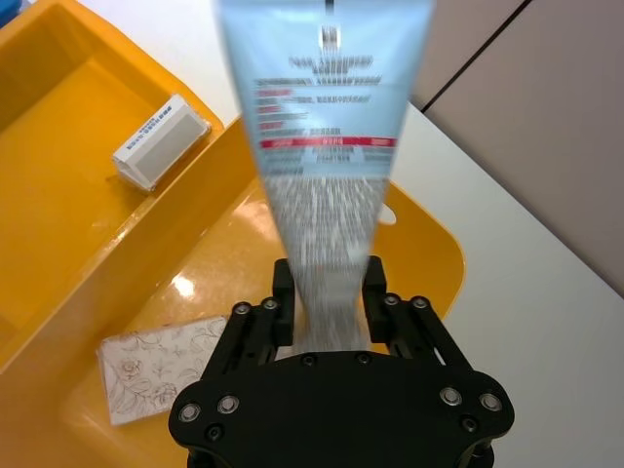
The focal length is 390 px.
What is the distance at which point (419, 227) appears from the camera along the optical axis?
28.9cm

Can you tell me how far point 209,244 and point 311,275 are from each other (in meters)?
0.22

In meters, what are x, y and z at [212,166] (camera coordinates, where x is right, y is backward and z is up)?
(-0.070, -0.277, 0.049)

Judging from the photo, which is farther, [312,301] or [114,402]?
[114,402]

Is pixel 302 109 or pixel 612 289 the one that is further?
pixel 612 289

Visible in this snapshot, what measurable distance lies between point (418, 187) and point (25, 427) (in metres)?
0.36

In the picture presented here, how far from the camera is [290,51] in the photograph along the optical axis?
0.12 meters

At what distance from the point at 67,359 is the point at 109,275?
79 millimetres

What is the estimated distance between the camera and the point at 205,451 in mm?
98

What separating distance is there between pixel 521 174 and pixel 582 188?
52mm

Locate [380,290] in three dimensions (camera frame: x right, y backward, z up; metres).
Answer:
(0.031, -0.166, -0.024)

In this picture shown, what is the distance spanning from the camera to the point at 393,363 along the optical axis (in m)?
0.12

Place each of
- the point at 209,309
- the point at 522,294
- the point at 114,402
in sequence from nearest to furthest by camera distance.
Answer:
the point at 114,402 < the point at 209,309 < the point at 522,294

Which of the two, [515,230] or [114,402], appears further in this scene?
[515,230]

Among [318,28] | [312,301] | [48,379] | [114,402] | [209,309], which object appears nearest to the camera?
[318,28]

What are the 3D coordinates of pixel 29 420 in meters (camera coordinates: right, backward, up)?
(-0.188, -0.256, -0.126)

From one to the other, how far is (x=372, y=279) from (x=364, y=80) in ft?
0.27

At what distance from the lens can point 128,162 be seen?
250 mm

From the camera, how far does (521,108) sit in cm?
29.1

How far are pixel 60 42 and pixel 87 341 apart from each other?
25.7cm

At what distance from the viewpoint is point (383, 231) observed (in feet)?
1.09

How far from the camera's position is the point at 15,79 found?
31.7cm

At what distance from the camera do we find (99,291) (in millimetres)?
251
